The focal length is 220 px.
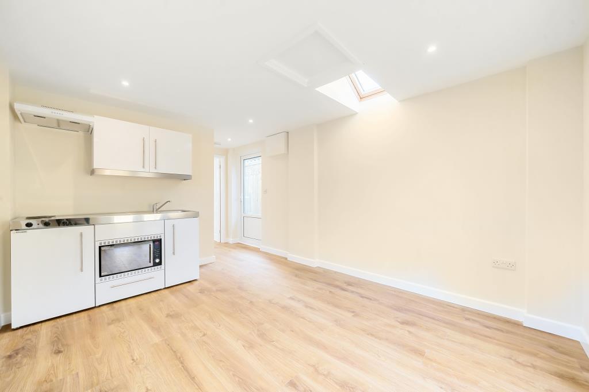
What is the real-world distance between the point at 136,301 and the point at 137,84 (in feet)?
8.16

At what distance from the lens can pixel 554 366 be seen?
1.61m

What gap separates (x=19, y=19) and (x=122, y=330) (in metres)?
2.54

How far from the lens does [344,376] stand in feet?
4.95

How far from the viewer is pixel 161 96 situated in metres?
2.81

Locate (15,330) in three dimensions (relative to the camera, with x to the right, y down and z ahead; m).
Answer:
(-2.53, 1.22, 2.03)

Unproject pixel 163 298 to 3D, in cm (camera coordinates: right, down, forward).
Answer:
(-158, 124, 271)

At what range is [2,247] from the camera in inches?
83.5

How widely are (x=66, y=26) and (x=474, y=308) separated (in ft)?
14.7

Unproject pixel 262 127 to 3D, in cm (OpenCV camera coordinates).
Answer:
(-59, -127, 414)

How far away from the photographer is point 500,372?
155 centimetres

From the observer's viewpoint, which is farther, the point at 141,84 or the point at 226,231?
the point at 226,231

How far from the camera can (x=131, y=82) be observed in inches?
96.3

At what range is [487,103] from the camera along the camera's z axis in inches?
94.0

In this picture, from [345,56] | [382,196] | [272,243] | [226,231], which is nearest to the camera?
[345,56]

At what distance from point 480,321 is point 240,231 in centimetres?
493

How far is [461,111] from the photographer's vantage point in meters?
2.54

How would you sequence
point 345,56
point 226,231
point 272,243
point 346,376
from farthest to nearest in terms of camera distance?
point 226,231, point 272,243, point 345,56, point 346,376

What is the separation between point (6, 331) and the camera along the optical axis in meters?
2.02

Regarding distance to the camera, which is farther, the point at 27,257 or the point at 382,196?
the point at 382,196

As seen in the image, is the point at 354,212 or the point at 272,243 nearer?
the point at 354,212

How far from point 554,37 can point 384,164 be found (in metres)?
1.80

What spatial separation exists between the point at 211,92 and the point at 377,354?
3.13 meters
